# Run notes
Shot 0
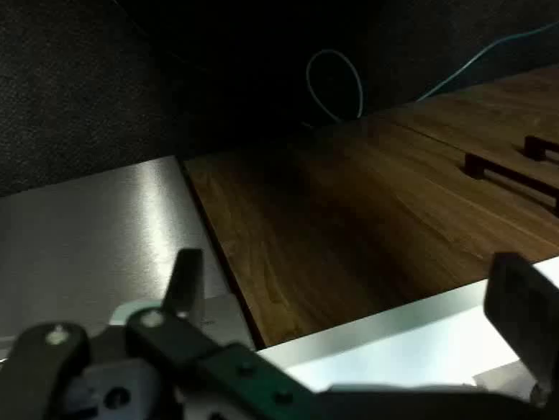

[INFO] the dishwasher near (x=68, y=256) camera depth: 77cm
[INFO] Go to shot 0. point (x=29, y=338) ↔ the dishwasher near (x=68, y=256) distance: 72cm
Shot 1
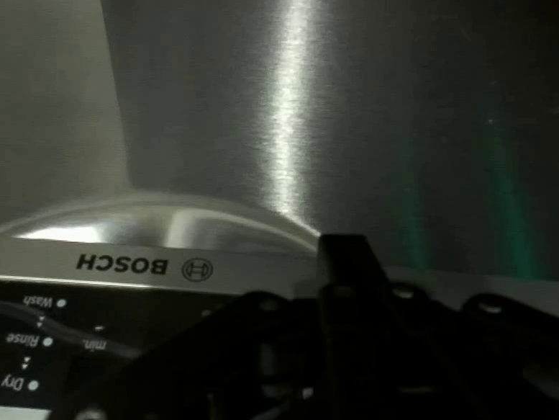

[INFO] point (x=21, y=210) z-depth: 24cm
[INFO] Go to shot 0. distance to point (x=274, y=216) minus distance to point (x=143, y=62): -32cm
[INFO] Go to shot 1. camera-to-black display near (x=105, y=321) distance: 18cm
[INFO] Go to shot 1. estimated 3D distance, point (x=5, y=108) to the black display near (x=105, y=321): 19cm
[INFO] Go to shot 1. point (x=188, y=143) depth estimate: 29cm
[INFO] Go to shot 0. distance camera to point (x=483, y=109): 114cm
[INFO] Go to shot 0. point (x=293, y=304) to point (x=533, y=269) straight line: 45cm
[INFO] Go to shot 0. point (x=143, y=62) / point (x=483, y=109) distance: 73cm
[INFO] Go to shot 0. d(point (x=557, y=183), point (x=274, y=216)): 40cm
